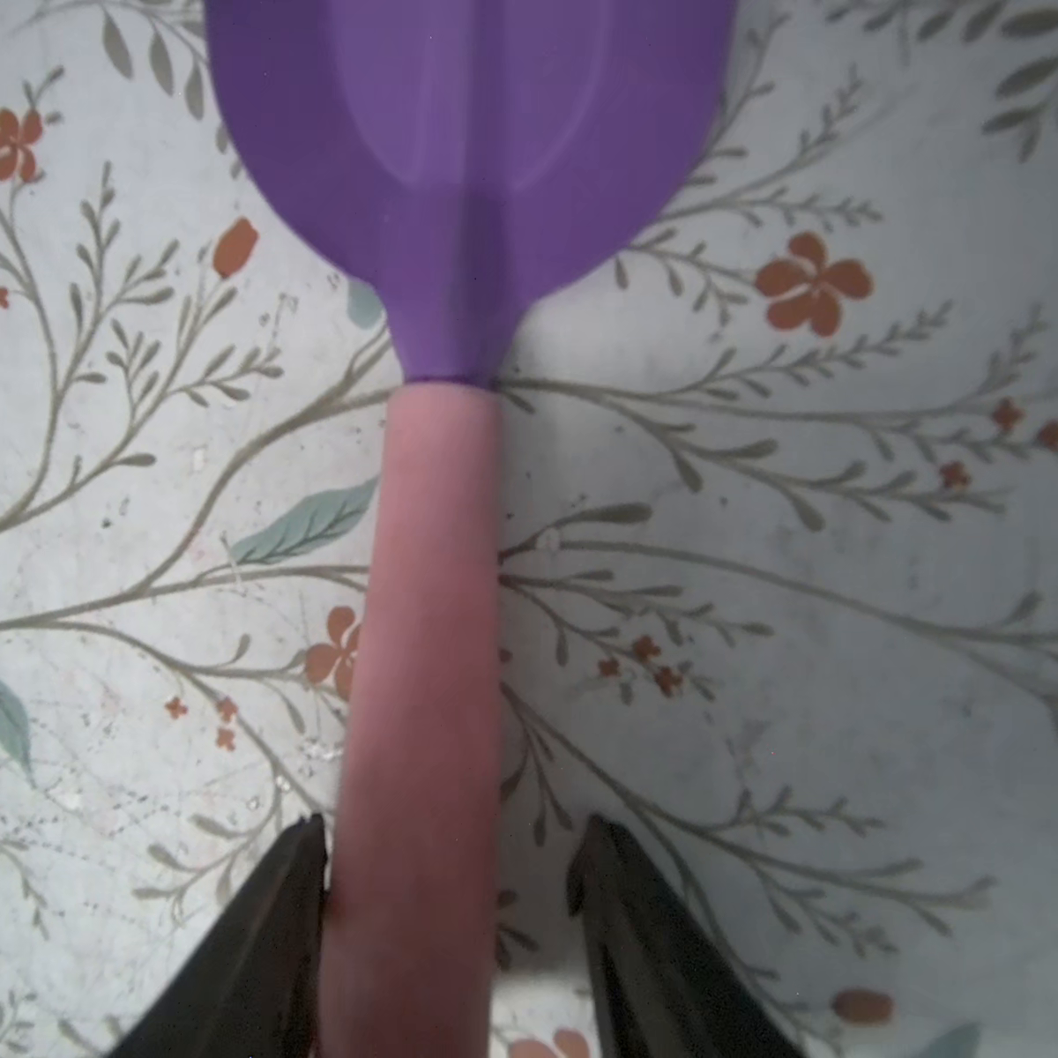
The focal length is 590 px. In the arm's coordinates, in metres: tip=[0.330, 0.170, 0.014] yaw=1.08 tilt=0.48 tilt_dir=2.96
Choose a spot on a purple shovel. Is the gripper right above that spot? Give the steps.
Purple shovel: pixel (465, 141)
Going straight down, the gripper lands at: (464, 857)
Error right in the picture ≈ 0.000 m
Error up in the picture ≈ 0.106 m
Picture right, in the arm's axes = (cos(yaw), sin(yaw)) = (cos(1.08), sin(1.08)) = (0.471, 0.882)
Picture up, in the arm's axes = (-sin(yaw), cos(yaw)) = (-0.882, 0.471)
Move = error right * picture right + error up * picture up = 0.000 * (0.471, 0.882) + 0.106 * (-0.882, 0.471) = (-0.093, 0.050) m
Goal = tip + move = (0.330, 0.170) + (-0.093, 0.050) = (0.237, 0.220) m
Length of the move = sqrt((-0.093)^2 + 0.050^2) = 0.106 m
Lined up (within 0.02 m)? 0.106 >= 0.02, so no
